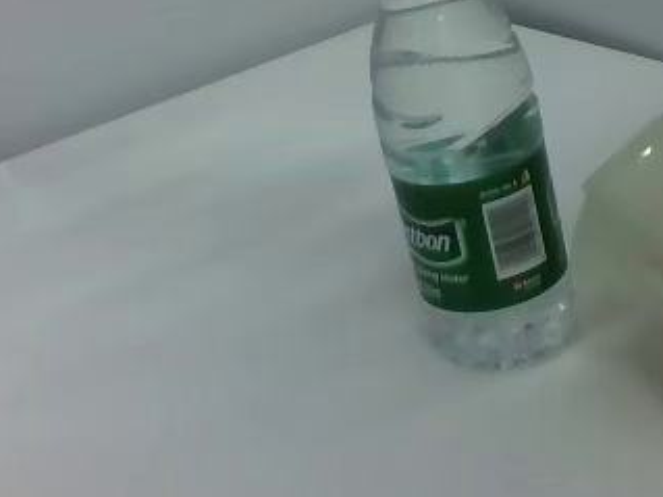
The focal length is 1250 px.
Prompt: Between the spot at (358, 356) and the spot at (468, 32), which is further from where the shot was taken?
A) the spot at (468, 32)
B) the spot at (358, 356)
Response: B)

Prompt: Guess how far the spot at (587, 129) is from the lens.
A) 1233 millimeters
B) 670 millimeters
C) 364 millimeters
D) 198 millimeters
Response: B)

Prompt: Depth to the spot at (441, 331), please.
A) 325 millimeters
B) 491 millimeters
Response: B)

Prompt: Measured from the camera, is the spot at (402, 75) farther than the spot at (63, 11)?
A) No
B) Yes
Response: A)

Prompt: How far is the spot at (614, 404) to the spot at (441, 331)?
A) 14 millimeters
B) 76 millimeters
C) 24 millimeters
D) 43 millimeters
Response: B)

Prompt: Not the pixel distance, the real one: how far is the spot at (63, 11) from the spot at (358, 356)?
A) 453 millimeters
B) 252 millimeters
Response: A)

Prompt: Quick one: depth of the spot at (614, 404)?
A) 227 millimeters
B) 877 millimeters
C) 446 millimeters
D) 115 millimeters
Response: C)

